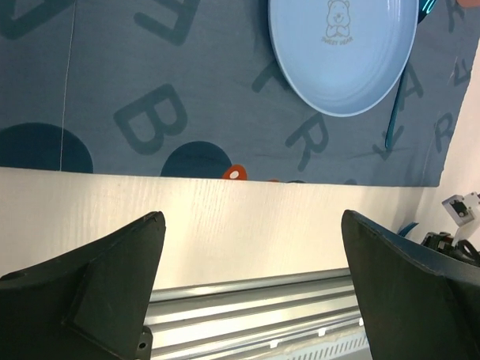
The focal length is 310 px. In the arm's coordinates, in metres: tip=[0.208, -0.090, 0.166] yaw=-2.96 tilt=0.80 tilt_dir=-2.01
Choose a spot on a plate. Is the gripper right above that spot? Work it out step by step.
Plate: at (343, 39)
Where the gripper would land: (167, 163)
Offset right in the image ≈ 0.198 m
Offset up in the image ≈ 0.117 m
Image right, in the arm's axes = (cos(yaw), sin(yaw)) = (cos(-2.96), sin(-2.96)) = (-0.984, -0.181)
Image up, in the arm's axes = (-sin(yaw), cos(yaw)) = (0.181, -0.984)
Move = offset right × image right + offset up × image up = 0.198 × (-0.984, -0.181) + 0.117 × (0.181, -0.984) = (-0.174, -0.151) m
Goal = tip + move = (0.208, -0.090) + (-0.174, -0.151) = (0.034, -0.241) m
Length of the move = √((-0.174)² + (-0.151)²) = 0.230 m
Lined up (within 0.02 m)? 0.230 ≥ 0.02, so no
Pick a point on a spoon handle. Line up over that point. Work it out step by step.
Spoon handle: at (396, 103)
Where the gripper would land: (167, 163)
Offset right in the image ≈ 0.308 m
Offset up in the image ≈ 0.048 m
Image right, in the arm's axes = (cos(yaw), sin(yaw)) = (cos(-2.96), sin(-2.96)) = (-0.984, -0.181)
Image up, in the arm's axes = (-sin(yaw), cos(yaw)) = (0.181, -0.984)
Move = offset right × image right + offset up × image up = 0.308 × (-0.984, -0.181) + 0.048 × (0.181, -0.984) = (-0.294, -0.103) m
Goal = tip + move = (0.208, -0.090) + (-0.294, -0.103) = (-0.086, -0.193) m
Length of the move = √((-0.294)² + (-0.103)²) = 0.312 m
Lined up before moving (within 0.02 m)? 0.312 ≥ 0.02, so no
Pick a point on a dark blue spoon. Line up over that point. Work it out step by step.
Dark blue spoon: at (424, 9)
Where the gripper would land: (167, 163)
Offset right in the image ≈ 0.320 m
Offset up in the image ≈ 0.160 m
Image right, in the arm's axes = (cos(yaw), sin(yaw)) = (cos(-2.96), sin(-2.96)) = (-0.984, -0.181)
Image up, in the arm's axes = (-sin(yaw), cos(yaw)) = (0.181, -0.984)
Move = offset right × image right + offset up × image up = 0.320 × (-0.984, -0.181) + 0.160 × (0.181, -0.984) = (-0.286, -0.215) m
Goal = tip + move = (0.208, -0.090) + (-0.286, -0.215) = (-0.078, -0.305) m
Length of the move = √((-0.286)² + (-0.215)²) = 0.358 m
Lined up before moving (within 0.02 m)? 0.358 ≥ 0.02, so no
